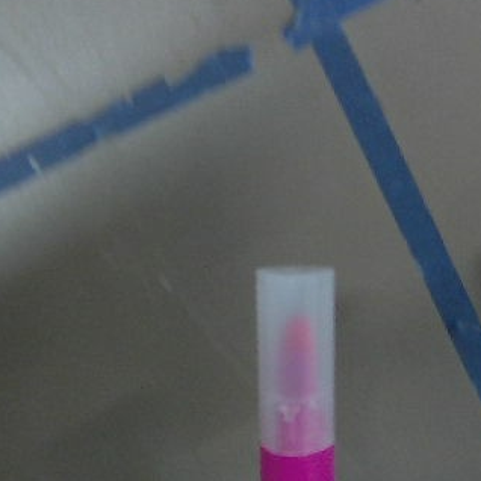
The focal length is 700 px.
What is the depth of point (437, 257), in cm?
21.0
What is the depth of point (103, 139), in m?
0.203
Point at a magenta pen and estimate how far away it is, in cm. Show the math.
Location: (295, 297)
Endpoints: (260, 467), (333, 467)
Span in the image = 333 - 260 = 73 px
Real span ≈ 1.5 cm
Depth = focal length · real span / span in the image = 700 · 1.5 / 73 = 14.4 cm
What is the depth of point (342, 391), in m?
0.216
